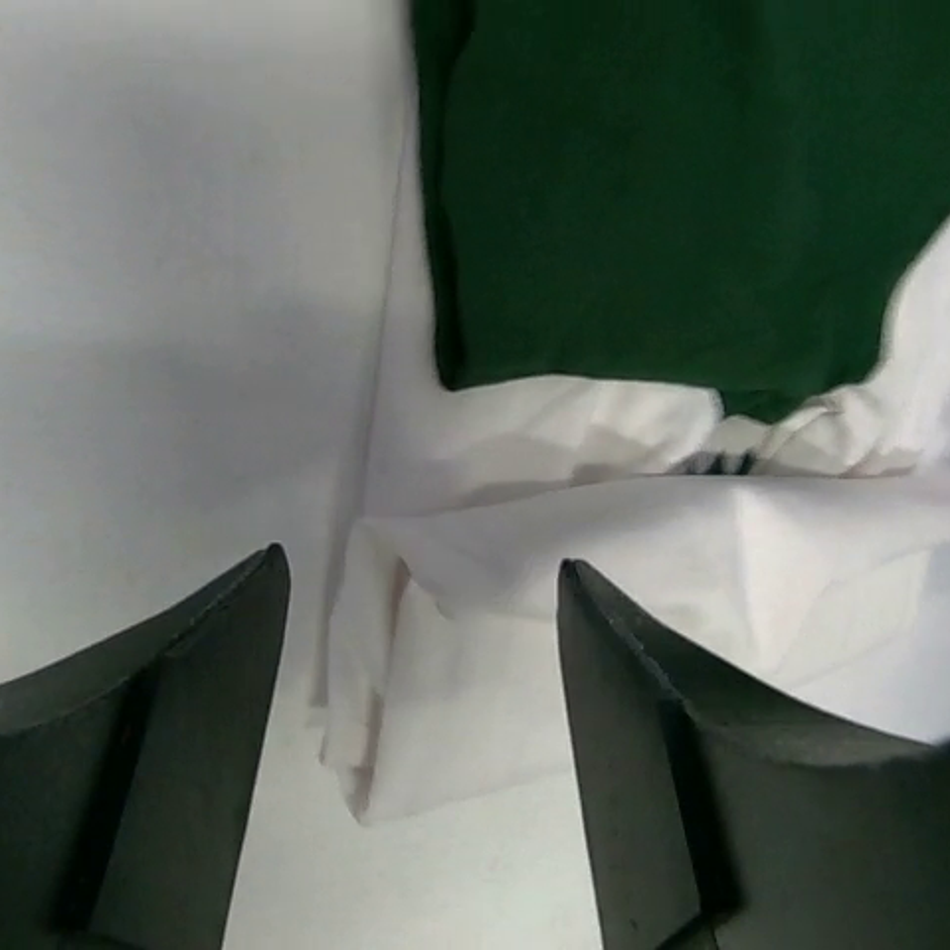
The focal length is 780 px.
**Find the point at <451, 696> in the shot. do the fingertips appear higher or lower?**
higher

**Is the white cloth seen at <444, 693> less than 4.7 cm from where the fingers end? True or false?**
false

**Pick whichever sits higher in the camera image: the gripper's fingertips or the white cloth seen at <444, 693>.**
the gripper's fingertips

